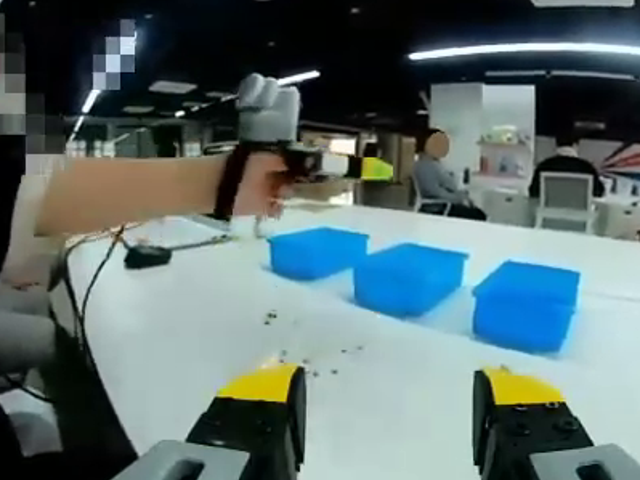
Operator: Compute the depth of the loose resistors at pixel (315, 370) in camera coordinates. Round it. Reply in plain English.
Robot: Looking through the camera, the loose resistors at pixel (315, 370) is about 31 cm away.
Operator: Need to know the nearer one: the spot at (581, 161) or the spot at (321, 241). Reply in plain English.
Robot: Of the spot at (581, 161) and the spot at (321, 241), the camera is closer to the spot at (321, 241).
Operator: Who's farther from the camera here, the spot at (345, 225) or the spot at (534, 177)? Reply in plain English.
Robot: Comparing how far the spot at (345, 225) and the spot at (534, 177) are from the camera, the farther is the spot at (534, 177).
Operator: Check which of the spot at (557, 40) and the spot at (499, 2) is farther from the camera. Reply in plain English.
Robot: Comparing the spot at (557, 40) with the spot at (499, 2), the object at greater depth is the spot at (557, 40).
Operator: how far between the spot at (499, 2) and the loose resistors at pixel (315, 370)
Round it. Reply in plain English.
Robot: The distance of the spot at (499, 2) from the loose resistors at pixel (315, 370) is about 324 cm.
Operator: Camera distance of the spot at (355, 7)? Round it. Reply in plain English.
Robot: The depth of the spot at (355, 7) is 277 cm.
